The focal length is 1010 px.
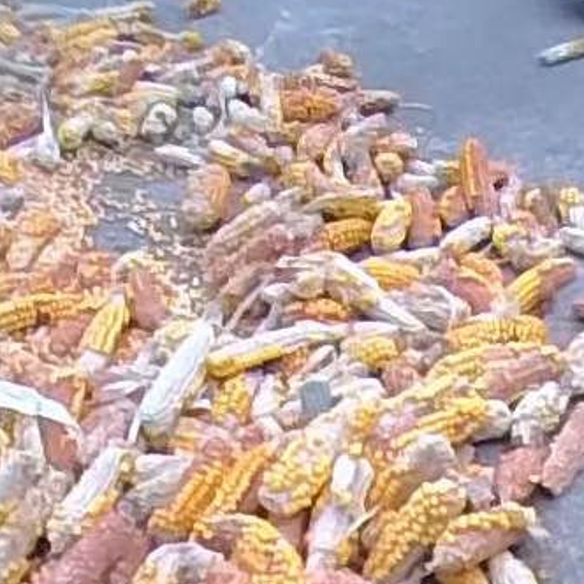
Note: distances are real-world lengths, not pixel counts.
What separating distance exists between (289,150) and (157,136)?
0.885ft

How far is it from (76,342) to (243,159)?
0.420 meters

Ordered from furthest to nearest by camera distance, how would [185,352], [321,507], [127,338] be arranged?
[127,338] → [185,352] → [321,507]

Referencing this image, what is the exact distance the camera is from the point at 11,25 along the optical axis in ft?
6.467

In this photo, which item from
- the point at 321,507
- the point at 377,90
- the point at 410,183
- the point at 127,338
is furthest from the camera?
the point at 377,90

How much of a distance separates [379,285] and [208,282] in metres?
0.203

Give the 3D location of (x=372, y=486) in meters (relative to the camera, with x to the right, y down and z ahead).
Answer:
(0.061, 0.148, 0.766)

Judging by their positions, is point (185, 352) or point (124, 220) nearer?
point (185, 352)

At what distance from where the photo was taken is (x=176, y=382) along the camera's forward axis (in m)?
0.882

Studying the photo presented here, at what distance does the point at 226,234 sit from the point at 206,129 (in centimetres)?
38.9

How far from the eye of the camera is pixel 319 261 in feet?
3.351

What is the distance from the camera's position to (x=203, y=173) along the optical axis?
1.328m

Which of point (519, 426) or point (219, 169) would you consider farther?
point (219, 169)

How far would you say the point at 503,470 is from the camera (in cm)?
77.0

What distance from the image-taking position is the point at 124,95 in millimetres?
1562

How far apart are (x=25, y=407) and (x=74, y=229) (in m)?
0.426

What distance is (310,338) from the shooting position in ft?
3.069

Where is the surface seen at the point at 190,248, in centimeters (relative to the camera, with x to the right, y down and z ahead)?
(-11.6, -5.0, 118.5)

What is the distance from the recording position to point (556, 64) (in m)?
1.630

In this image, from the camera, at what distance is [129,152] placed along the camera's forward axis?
1434 mm

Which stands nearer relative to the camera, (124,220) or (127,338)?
(127,338)

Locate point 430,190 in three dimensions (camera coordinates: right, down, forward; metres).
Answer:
(0.167, -0.123, 1.218)

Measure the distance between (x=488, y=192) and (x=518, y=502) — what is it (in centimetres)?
51.4
